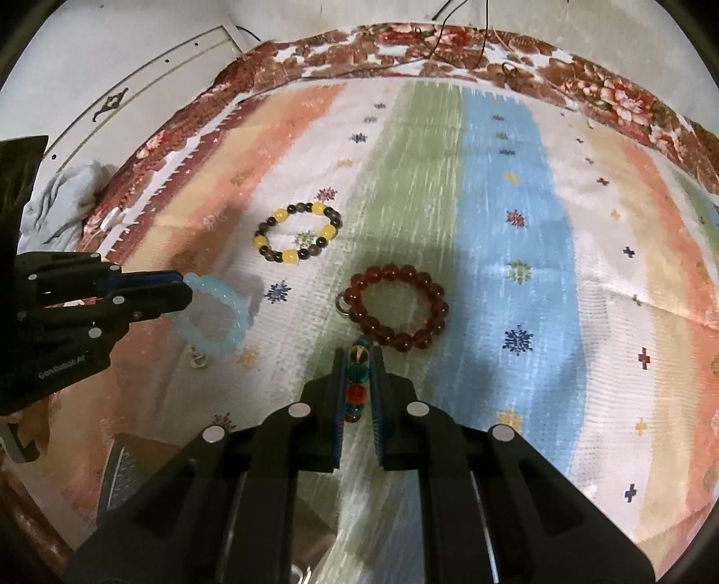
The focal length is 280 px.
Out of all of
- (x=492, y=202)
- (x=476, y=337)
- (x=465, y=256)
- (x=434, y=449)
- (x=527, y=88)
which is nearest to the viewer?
(x=434, y=449)

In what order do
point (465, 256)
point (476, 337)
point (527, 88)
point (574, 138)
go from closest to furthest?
point (476, 337) < point (465, 256) < point (574, 138) < point (527, 88)

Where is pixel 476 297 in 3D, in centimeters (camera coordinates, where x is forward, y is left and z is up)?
(19.4, -8.7, -0.5)

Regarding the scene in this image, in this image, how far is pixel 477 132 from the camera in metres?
0.303

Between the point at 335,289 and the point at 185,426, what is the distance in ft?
0.558

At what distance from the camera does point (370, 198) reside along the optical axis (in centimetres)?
26.2

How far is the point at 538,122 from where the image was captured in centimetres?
31.2

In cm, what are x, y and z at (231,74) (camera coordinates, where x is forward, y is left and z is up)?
(62.6, 42.2, 71.1)

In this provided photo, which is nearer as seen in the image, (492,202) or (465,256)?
(465,256)

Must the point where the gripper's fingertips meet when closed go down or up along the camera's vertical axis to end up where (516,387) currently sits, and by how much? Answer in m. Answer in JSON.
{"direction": "down", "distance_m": 0.029}

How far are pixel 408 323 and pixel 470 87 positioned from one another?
18.95 inches

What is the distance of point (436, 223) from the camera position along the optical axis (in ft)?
0.772

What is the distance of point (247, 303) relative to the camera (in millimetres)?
220

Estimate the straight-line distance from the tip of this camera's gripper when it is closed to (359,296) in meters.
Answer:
0.079

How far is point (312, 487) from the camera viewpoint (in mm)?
145

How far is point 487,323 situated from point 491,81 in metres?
0.541

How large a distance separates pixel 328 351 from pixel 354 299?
0.042m

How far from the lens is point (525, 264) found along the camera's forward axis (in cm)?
19.9

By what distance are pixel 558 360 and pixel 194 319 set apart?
302 mm

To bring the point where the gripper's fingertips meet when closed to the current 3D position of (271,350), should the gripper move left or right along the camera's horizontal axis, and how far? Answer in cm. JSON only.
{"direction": "left", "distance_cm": 6.7}

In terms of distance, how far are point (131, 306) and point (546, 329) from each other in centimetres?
26.5

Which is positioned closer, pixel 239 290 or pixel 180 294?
pixel 180 294

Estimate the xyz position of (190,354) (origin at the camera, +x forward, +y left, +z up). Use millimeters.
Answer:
(201, 145, -55)

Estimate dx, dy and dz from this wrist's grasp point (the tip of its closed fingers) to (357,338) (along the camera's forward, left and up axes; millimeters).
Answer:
(64, 3, 3)

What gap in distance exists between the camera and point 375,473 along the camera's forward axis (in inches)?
5.73

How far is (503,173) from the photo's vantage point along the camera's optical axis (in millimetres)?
257

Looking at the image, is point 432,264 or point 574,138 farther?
point 574,138
